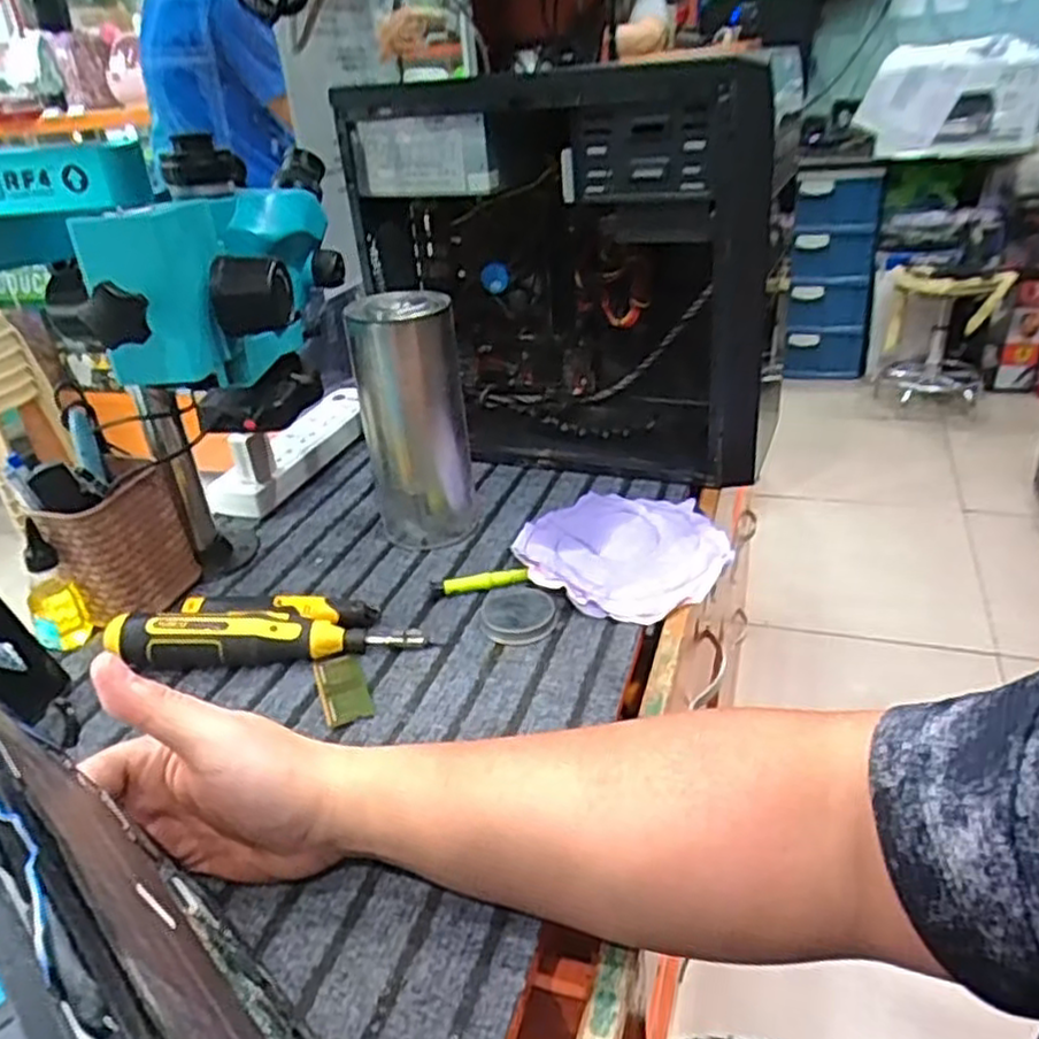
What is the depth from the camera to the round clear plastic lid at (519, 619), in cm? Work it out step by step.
Opposite edges: (481, 615), (558, 615)
Physical size across the line of sight ≈ 5.6 cm
Size in pixels = 558 − 481 = 77 px
Focal length ≈ 810 px
Depth = focal length × physical size ÷ size in pixels = 810 × 5.6 ÷ 77 = 58.9 cm
